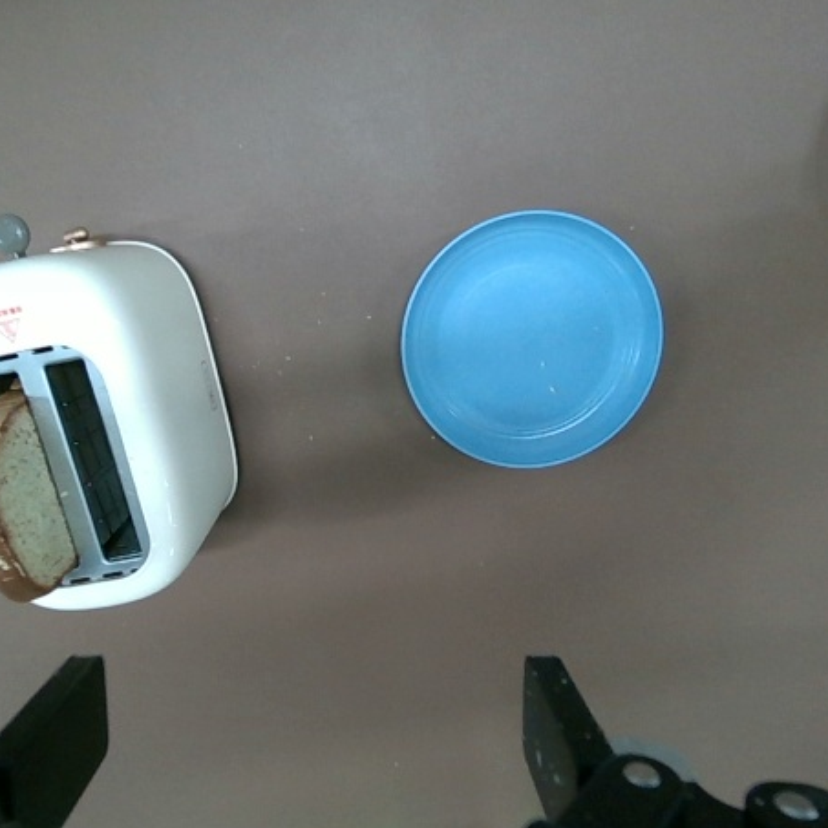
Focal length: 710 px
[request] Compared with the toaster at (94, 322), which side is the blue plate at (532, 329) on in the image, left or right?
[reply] right
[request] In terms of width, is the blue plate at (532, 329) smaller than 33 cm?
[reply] yes
